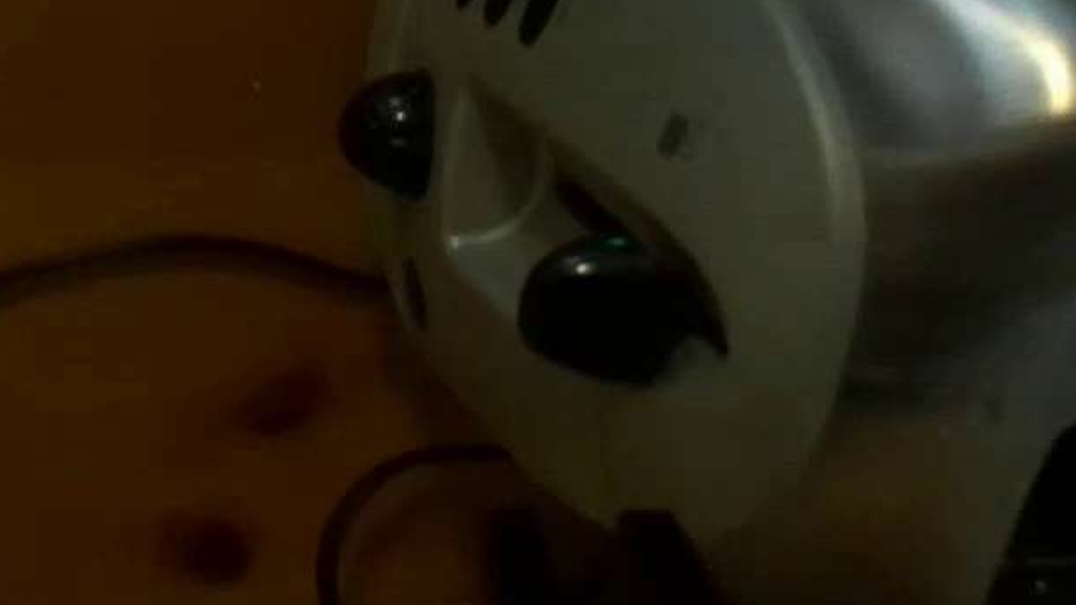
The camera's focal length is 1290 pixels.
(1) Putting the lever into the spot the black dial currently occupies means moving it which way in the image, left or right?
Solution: Left.
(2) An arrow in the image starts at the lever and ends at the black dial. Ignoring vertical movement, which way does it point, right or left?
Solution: Left.
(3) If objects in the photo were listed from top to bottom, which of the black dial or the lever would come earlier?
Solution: The black dial.
